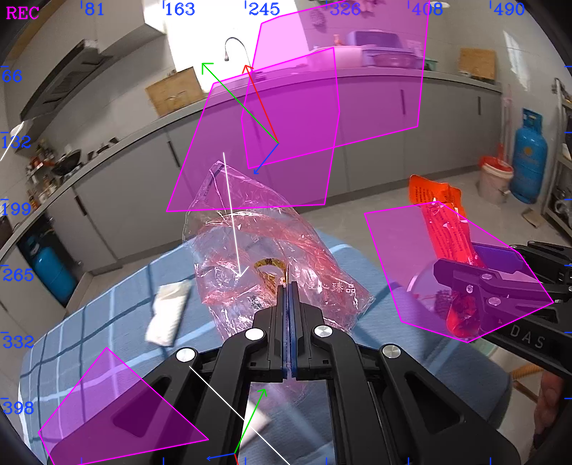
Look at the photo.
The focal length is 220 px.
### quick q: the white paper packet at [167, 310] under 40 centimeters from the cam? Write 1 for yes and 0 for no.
1

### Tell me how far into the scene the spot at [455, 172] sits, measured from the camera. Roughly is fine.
124 centimeters

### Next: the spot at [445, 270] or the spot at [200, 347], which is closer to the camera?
the spot at [445, 270]

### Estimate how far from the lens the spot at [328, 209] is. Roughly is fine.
130 centimeters

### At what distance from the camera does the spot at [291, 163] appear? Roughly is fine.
111 centimeters

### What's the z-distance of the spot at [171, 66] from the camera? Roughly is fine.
109 centimeters

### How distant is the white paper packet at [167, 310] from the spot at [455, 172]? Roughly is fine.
186 centimeters

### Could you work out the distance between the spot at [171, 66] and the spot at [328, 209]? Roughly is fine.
152 centimeters

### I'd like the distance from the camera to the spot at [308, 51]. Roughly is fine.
117 centimeters

